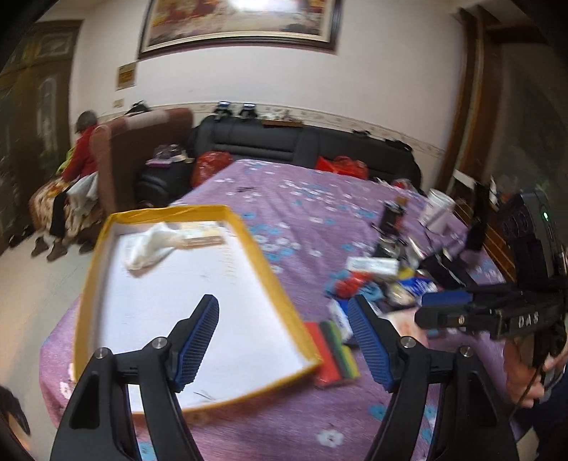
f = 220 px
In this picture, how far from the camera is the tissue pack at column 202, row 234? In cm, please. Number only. 34.4
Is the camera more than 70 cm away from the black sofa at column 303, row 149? Yes
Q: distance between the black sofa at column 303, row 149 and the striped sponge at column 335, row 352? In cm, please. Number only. 151.8
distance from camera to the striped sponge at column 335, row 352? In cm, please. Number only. 20.7
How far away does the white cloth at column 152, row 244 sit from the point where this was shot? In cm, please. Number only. 28.1
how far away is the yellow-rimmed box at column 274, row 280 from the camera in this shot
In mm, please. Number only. 259
